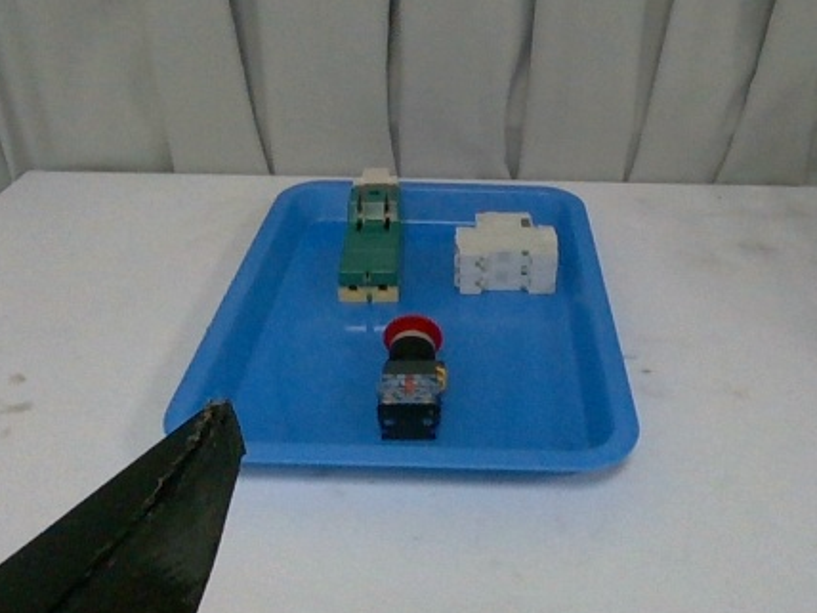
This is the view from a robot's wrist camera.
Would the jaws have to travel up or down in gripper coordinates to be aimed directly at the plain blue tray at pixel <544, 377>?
Go down.
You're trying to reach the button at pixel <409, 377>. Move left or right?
Left.
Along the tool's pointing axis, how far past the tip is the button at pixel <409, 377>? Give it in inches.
I'd say 11 in.
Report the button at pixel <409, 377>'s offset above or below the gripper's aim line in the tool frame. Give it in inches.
Shift 9 in down.
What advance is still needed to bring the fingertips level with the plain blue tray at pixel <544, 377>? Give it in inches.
It's 13 in.
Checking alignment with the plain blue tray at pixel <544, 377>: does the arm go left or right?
Right, I think.
